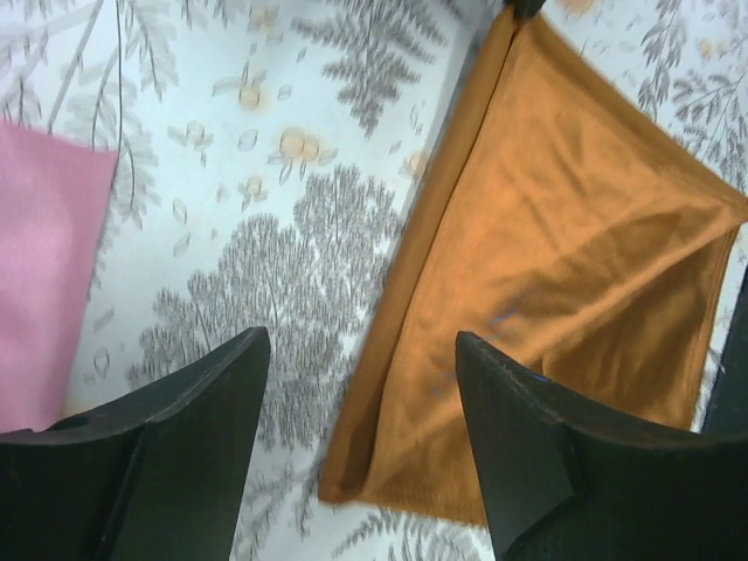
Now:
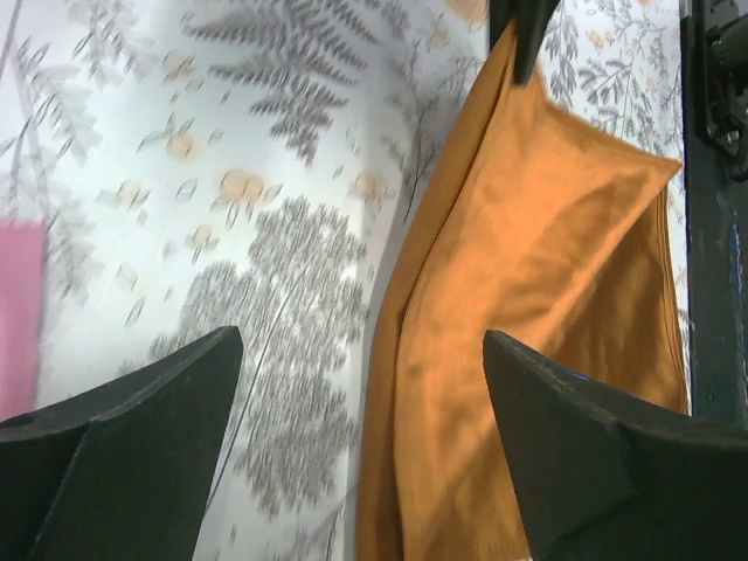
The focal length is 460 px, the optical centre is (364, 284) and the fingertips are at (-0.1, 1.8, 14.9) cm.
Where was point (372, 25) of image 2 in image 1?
[463, 0]
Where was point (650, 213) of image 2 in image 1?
[711, 249]
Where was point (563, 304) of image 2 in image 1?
[591, 311]
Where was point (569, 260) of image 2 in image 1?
[610, 272]
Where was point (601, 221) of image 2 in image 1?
[655, 245]
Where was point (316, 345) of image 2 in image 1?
[337, 308]
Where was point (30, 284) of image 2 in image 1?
[98, 204]
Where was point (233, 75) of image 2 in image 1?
[313, 32]
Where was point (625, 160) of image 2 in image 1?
[701, 192]
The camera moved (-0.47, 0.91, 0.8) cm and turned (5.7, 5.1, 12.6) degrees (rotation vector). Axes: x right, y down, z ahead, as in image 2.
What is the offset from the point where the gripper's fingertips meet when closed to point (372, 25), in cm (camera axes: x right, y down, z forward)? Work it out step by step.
In image 1: (463, 0)
Lens distortion: small
With the camera's turn undone = (463, 0) rotated by (-5.7, -5.1, -12.6) degrees = (362, 52)
Disparity in y = 52 - 25 = 27 px
Pixels from centre = 52 - 284 = -232 px
Depth = (focal length * move down - pixels from centre * move ahead) / disparity = (460 * 0.91 - (-232) * 0.8) / 27 = (418.6 - (-185.6)) / 27 = 604.2 / 27 = 22.4 cm
Right of the camera ≈ 0.4 cm
Down from the camera ≈ -12.8 cm
From the fingertips = (right, down, depth) - fingertips = (0.4, -12.8, 22.4) - (-0.1, 1.8, 14.9) = (0.5, -14.6, 7.5) cm
Between the fingers? no
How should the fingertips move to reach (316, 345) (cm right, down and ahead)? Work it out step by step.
In image 1: (337, 308)
Lens distortion: small
With the camera's turn undone = (337, 308) rotated by (-5.7, -5.1, -12.6) degrees = (306, 364)
Disparity in y = 364 - 345 = 19 px
Pixels from centre = 364 - 284 = 80 px
Depth = (focal length * move down - pixels from centre * move ahead) / disparity = (460 * 0.91 - 80 * 0.8) / 19 = (418.6 - 64) / 19 = 354.6 / 19 = 18.7 cm
Right of the camera = (x - centre x) * depth / focal length = (316 - 364) * 18.7 / 460 = -2.0 cm
Down from the camera = (y - centre y) * depth / focal length = (345 - 284) * 18.7 / 460 = 2.5 cm
From the fingertips = (right, down, depth) - fingertips = (-2.0, 2.5, 18.7) - (-0.1, 1.8, 14.9) = (-1.9, 0.7, 3.8) cm
Between the fingers? no
